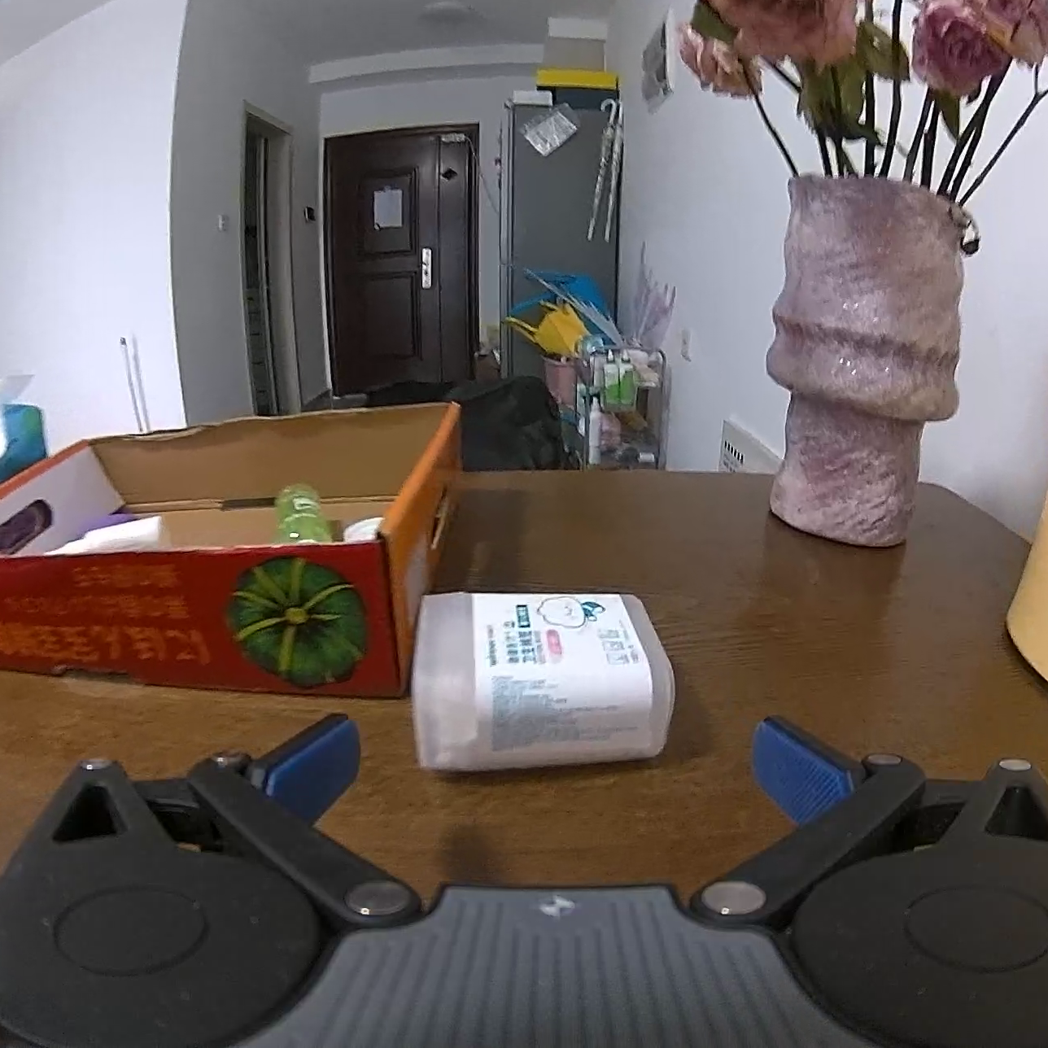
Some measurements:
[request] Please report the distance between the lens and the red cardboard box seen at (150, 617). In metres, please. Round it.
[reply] 0.21 metres.
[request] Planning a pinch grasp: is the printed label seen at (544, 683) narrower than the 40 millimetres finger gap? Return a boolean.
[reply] False
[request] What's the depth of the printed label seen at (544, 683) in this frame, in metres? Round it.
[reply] 0.18 metres.
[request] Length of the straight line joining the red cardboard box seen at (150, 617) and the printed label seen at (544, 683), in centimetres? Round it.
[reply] 17 centimetres.
